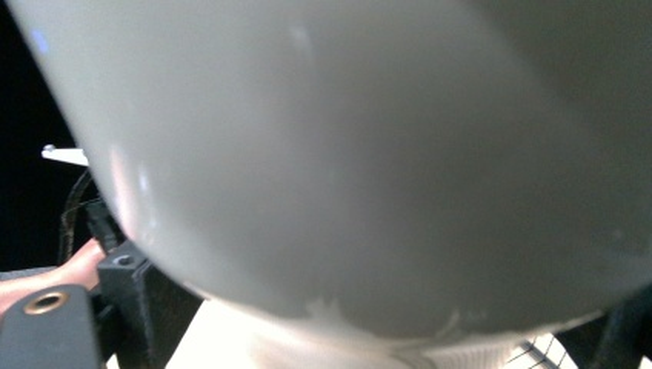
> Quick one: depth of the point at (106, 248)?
33 centimetres
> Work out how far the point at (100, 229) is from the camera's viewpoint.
32 centimetres
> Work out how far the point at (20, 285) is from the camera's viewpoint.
34 centimetres
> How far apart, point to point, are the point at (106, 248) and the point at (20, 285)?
10 centimetres
